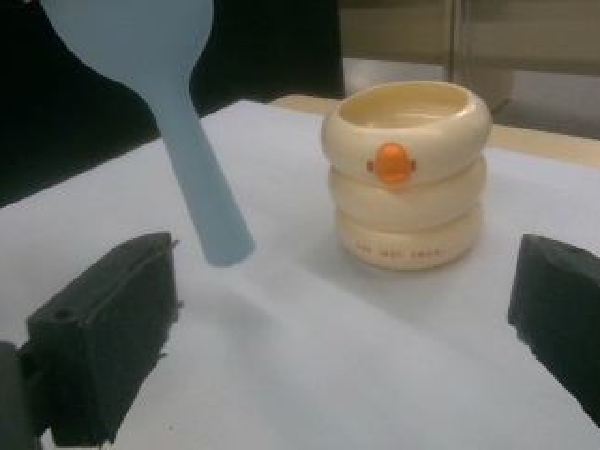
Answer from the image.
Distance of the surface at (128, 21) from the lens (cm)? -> 17.7 centimeters
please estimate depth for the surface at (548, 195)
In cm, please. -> 31.1 centimeters
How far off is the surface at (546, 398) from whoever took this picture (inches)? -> 7.4 inches
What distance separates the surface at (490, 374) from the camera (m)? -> 0.203 meters
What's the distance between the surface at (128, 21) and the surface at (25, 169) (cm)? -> 52.7 centimeters
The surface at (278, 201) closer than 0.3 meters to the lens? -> No
